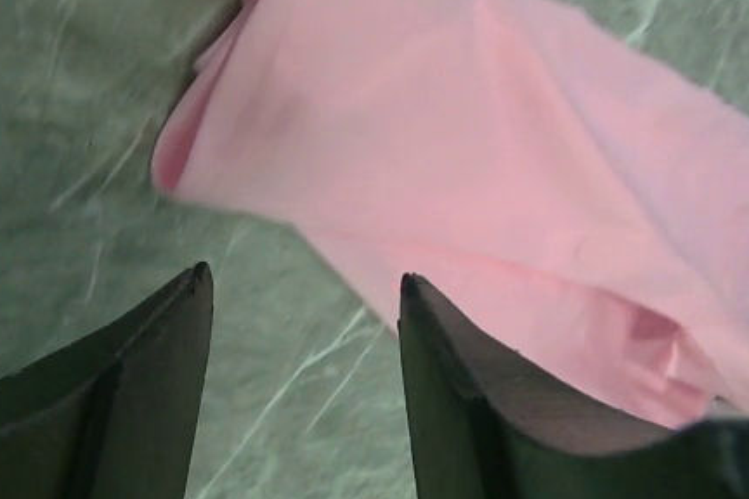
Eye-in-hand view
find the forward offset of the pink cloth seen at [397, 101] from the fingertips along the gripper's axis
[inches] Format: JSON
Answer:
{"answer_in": 4.0}
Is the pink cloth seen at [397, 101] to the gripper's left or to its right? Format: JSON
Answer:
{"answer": "right"}
